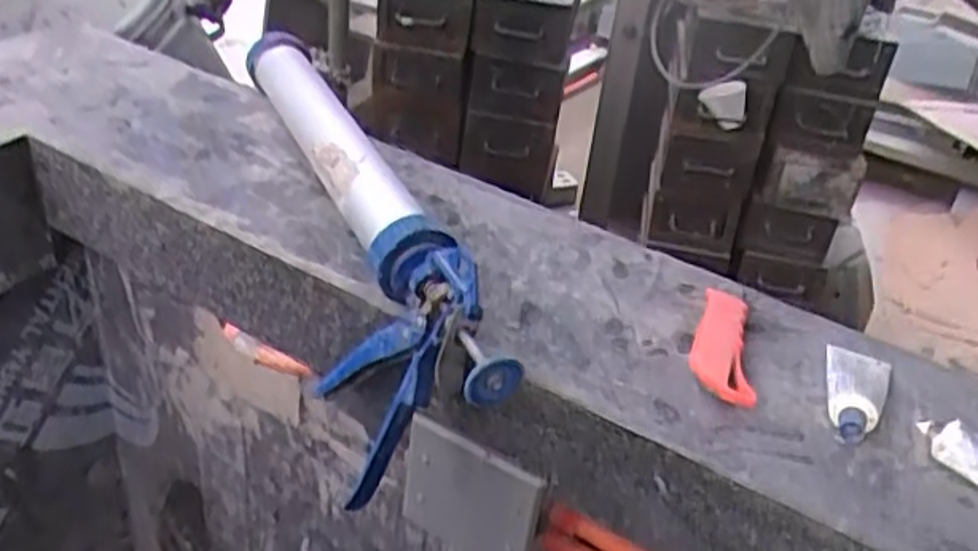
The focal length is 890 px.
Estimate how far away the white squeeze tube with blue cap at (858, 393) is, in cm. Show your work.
Edges: (853, 351), (853, 443)
True span ≈ 6.5 cm
Span in pixels = 443 − 351 = 92 px
Depth = focal length × true span ÷ span in pixels = 890 × 6.5 ÷ 92 = 62.9 cm
